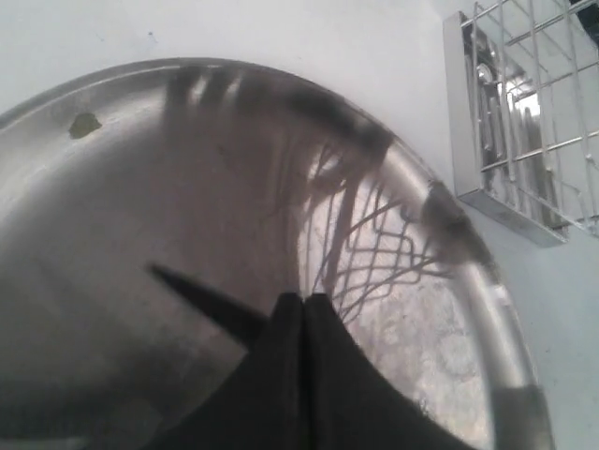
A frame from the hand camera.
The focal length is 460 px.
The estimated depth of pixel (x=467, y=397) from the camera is 22 centimeters.
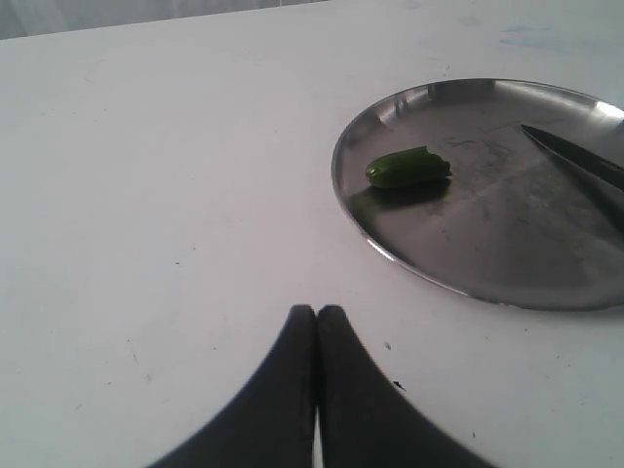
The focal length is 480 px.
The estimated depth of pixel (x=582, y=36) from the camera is 55 centimeters.
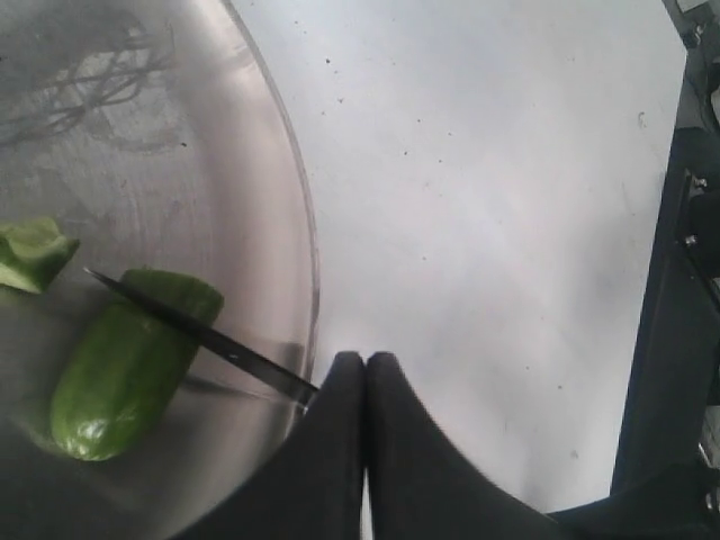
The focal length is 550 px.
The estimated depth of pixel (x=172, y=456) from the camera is 15 centimeters.
